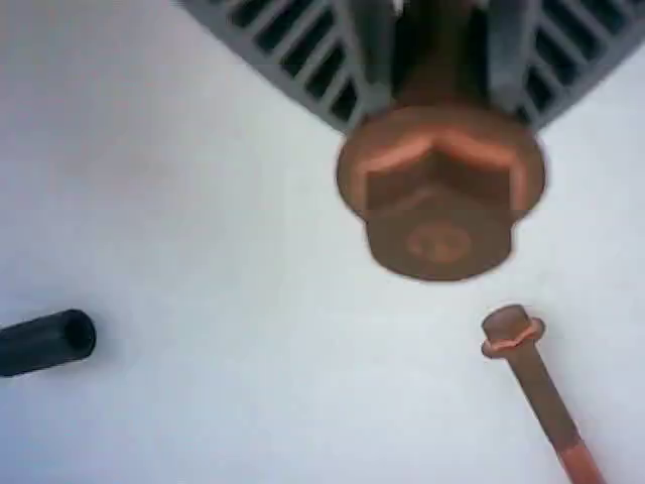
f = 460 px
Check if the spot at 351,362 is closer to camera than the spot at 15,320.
Nope
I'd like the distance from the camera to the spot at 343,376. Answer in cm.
Approximately 27.9 centimetres
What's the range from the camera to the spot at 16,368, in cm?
Approximately 23.4 centimetres
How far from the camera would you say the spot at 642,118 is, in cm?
Approximately 35.3 centimetres
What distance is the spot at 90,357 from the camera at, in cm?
Approximately 24.6 centimetres
